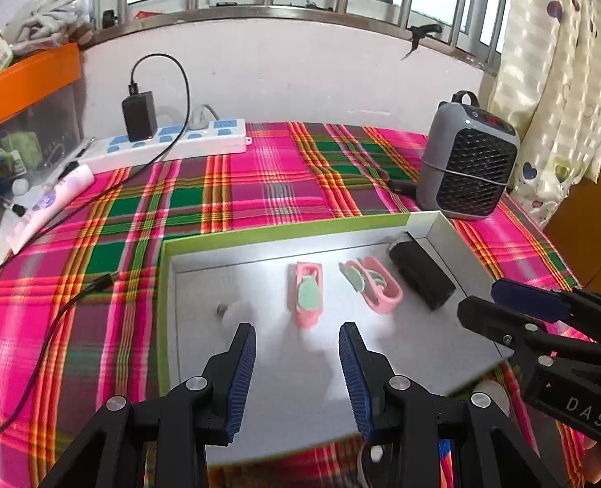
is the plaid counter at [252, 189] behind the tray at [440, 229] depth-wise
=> yes
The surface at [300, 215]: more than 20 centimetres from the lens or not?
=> yes
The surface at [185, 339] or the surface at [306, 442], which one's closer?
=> surface at [306, 442]
